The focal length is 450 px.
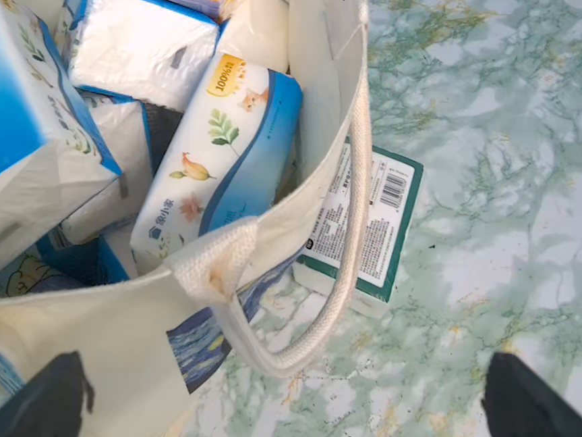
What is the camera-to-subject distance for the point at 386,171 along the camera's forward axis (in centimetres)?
45.6

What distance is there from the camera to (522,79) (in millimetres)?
582

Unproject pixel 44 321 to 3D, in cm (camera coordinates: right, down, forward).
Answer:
(-9.1, 3.4, 17.3)

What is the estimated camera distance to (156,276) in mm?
182

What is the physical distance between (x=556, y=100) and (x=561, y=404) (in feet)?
1.921

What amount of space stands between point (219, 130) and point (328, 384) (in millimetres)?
261

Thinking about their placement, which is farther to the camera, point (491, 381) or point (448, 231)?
point (448, 231)

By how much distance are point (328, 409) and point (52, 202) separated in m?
0.296

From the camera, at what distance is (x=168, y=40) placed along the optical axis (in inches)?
11.07

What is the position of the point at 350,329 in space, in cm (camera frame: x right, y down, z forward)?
(5.5, 9.3, 45.8)

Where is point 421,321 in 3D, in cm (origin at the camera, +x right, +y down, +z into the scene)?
(12.2, 8.6, 46.2)

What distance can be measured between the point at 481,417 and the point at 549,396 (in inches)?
15.10

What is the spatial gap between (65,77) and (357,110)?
0.577 feet

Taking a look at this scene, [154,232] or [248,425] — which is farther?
[248,425]

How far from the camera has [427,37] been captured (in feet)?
1.993

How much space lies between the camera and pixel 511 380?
0.095 m

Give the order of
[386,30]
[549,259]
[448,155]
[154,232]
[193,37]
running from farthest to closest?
[386,30], [448,155], [549,259], [193,37], [154,232]

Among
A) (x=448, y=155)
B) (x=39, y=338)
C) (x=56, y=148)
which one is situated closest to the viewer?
(x=39, y=338)

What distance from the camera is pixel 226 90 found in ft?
0.915

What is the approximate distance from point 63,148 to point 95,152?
2.5cm

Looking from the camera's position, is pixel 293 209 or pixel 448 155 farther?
pixel 448 155

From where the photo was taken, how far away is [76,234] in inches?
12.37

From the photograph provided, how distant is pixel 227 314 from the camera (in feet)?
0.668
